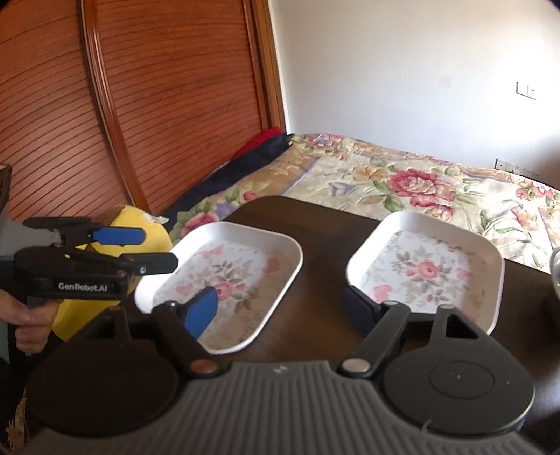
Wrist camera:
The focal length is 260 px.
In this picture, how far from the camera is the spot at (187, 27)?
62.3cm.
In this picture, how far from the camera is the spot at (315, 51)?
158.8cm.
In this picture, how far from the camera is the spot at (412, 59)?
128.7cm.
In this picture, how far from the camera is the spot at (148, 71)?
58.8cm.
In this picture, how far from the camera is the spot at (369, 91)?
159.4cm.
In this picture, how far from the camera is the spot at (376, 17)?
121.3cm.
